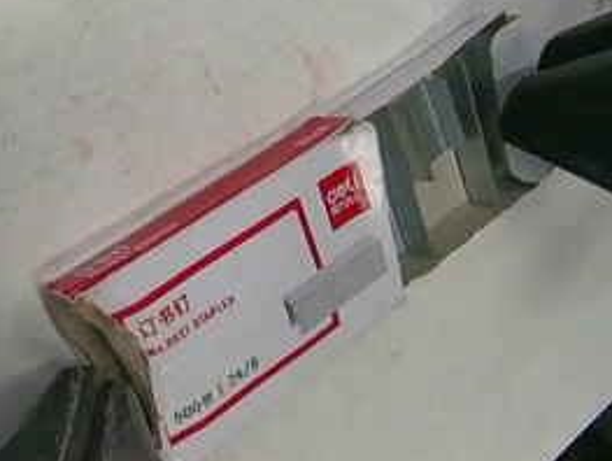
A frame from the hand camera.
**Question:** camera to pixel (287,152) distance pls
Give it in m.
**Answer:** Approximately 0.17 m.

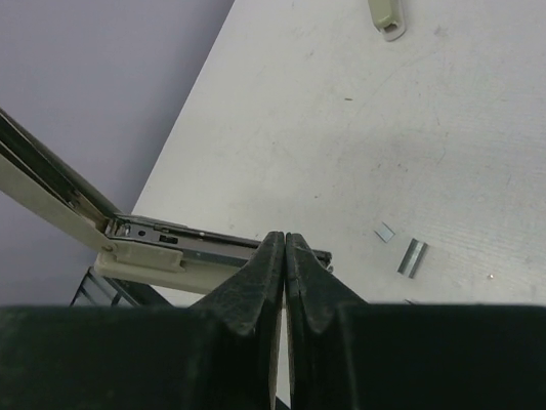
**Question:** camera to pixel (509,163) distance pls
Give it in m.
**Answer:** Approximately 0.34 m.

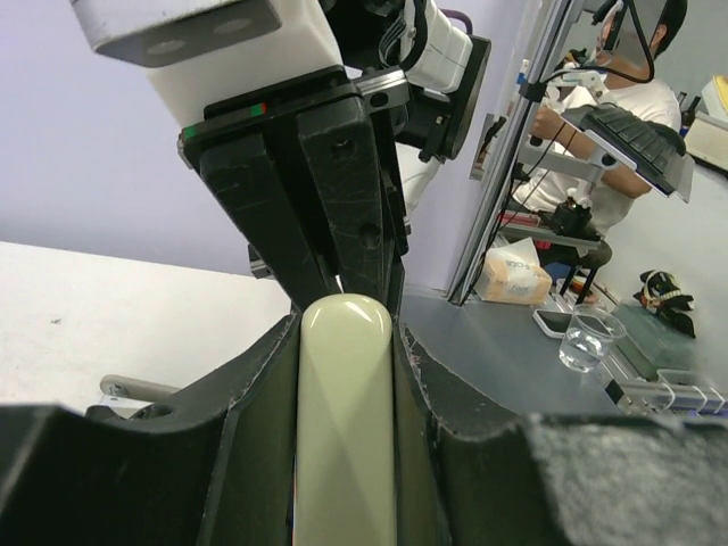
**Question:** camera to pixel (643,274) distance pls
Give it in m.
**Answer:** Approximately 2.59 m.

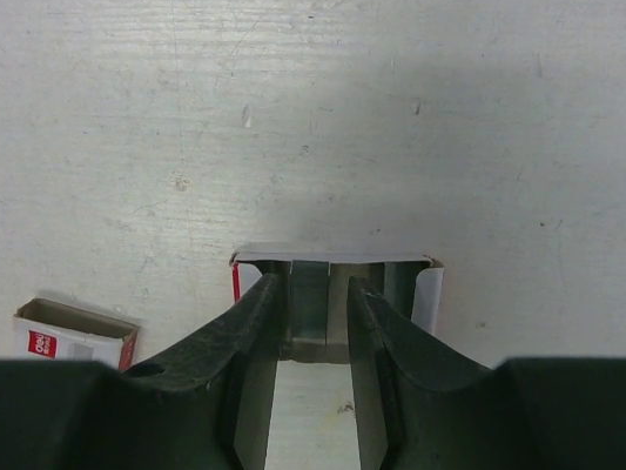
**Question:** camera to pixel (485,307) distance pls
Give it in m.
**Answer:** Approximately 0.16 m.

